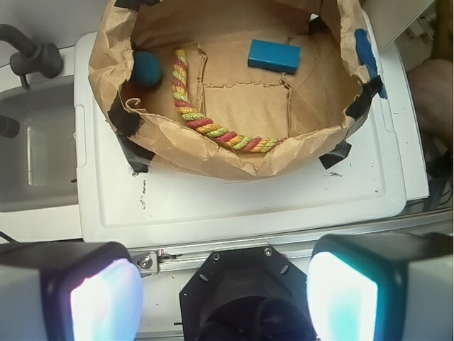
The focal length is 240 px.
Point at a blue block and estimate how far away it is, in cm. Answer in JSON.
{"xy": [274, 55], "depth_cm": 28.3}
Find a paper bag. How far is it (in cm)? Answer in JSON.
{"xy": [213, 152], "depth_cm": 16.8}
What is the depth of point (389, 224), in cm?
28.1
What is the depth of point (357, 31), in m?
0.188
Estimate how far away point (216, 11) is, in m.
0.289
